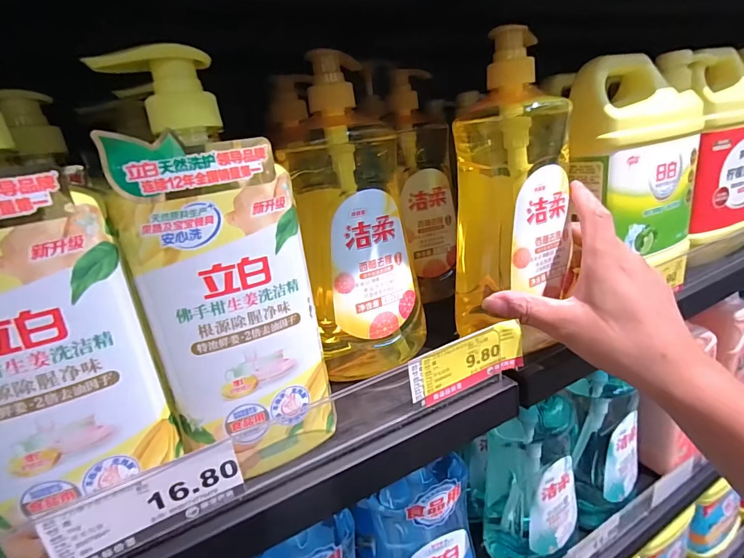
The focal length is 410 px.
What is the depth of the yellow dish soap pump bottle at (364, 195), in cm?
33.8
